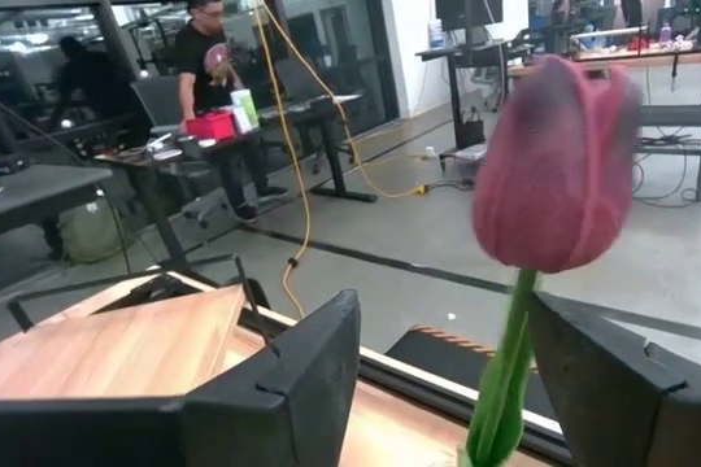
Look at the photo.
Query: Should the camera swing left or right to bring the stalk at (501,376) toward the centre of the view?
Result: right
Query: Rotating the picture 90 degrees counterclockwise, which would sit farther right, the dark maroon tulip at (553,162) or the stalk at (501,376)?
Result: the stalk
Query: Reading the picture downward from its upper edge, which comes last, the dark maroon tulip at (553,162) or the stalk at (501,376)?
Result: the stalk
